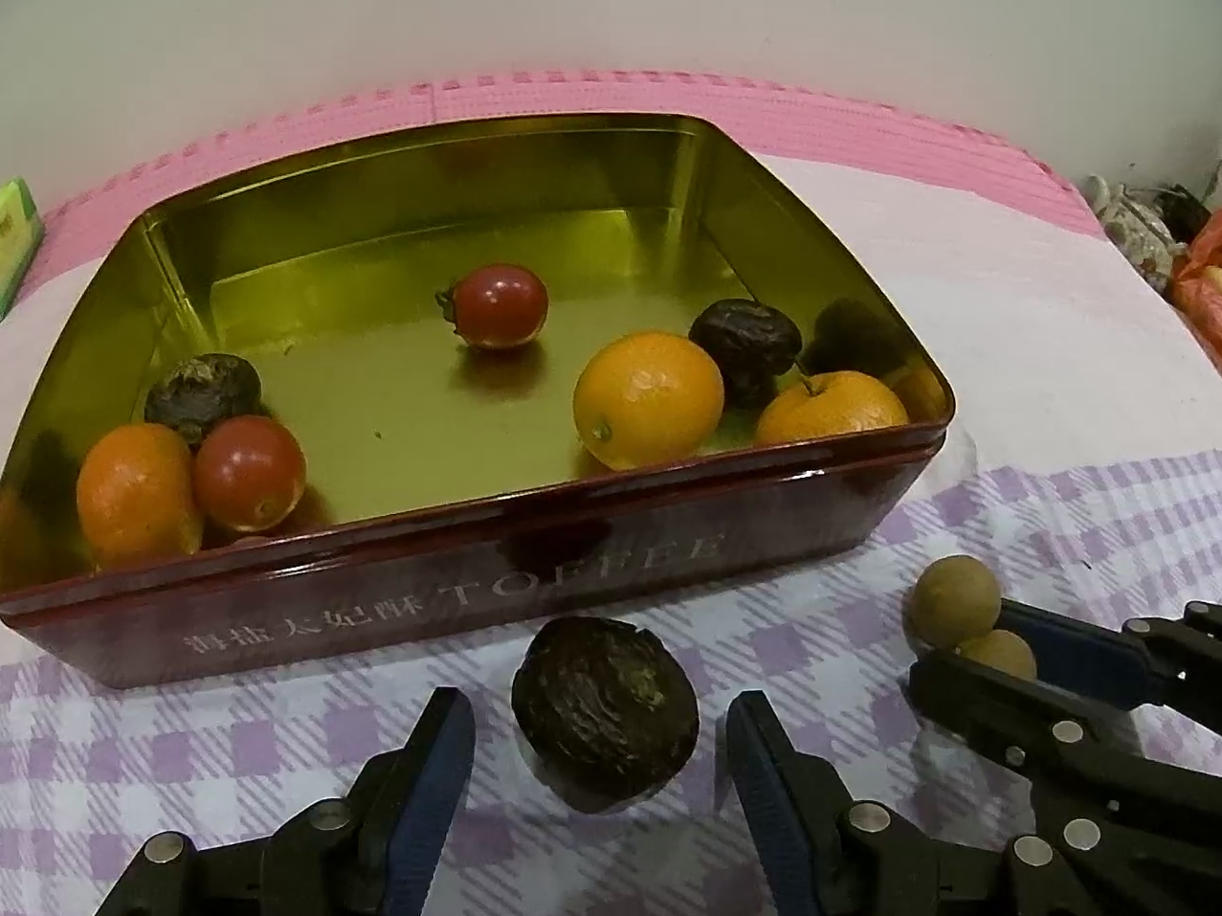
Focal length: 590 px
- Before I pick it up, is the dark wrinkled fruit located at <602, 702> wider than 6.4 centimetres? Return a boolean.
- false
- At what distance from the camera does the red tomato located at <251, 468> appear? Tell me briefly.
- Depth: 12.5 centimetres.
- Find the distance between the dark wrinkled fruit located at <602, 702> and the camera. Tell me briefly.
- The depth is 10.3 centimetres.
